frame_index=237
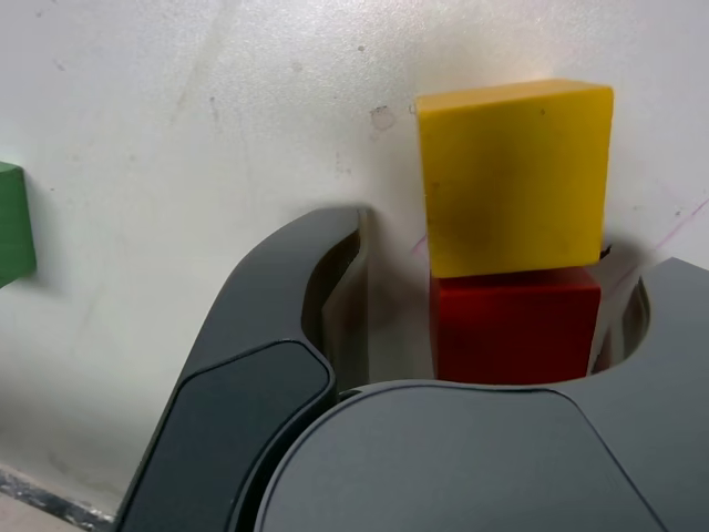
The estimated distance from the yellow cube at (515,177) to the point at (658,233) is 6 centimetres.
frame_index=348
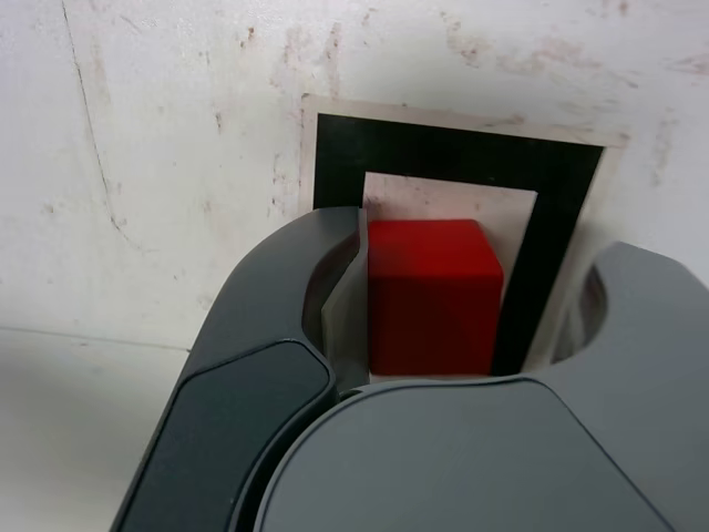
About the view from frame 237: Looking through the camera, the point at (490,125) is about 9 centimetres away.
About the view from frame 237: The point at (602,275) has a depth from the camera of 13 centimetres.
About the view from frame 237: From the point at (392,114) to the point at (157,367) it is 14 centimetres.
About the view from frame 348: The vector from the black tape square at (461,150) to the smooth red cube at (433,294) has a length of 5 centimetres.
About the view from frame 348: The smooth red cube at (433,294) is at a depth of 12 centimetres.
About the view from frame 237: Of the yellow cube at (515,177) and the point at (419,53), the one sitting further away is the point at (419,53).
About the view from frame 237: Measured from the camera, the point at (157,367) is 18 centimetres away.
